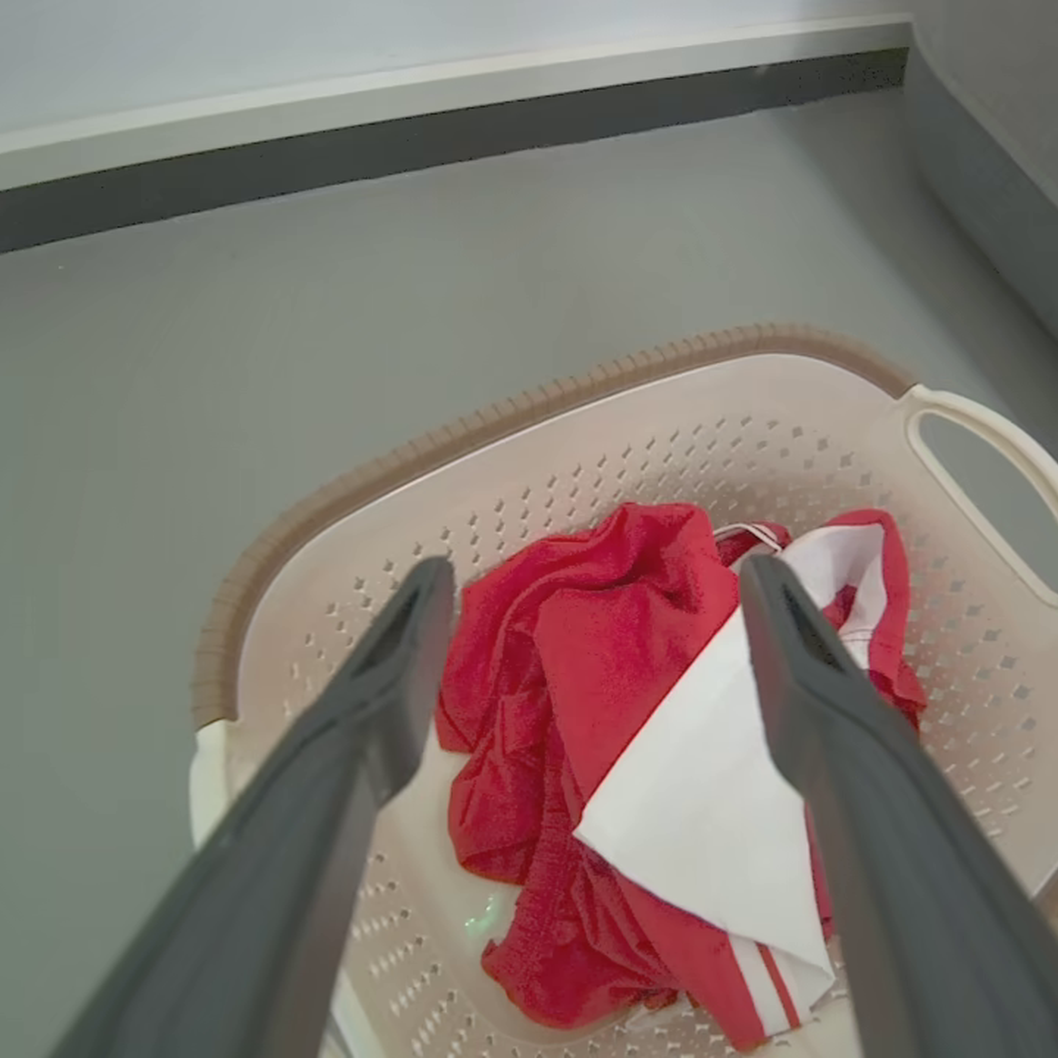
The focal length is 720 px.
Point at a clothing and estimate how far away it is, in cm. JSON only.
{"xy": [597, 622], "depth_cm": 29.1}
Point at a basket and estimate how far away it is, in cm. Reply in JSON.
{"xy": [754, 420], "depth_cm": 30.7}
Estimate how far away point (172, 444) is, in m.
0.35
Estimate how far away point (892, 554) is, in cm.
29.5
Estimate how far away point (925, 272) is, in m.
0.53
